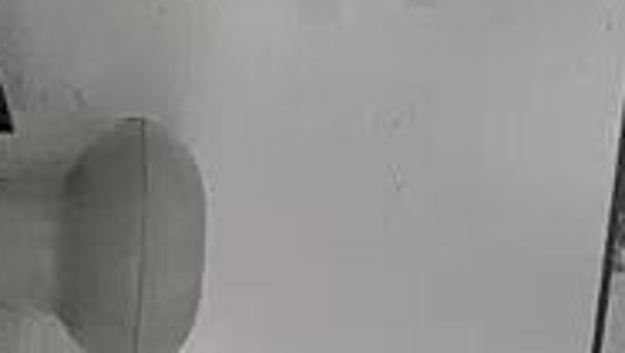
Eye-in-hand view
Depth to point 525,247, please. Approximately 42.2 cm.
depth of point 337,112 It's roughly 31.6 cm from the lens.
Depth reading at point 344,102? Its depth is about 31.9 cm.
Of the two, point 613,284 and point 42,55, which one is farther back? Point 613,284 is farther.
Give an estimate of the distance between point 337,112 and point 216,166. Around 6.8 cm, point to point.
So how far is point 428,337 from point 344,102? My estimate is 12.7 cm.
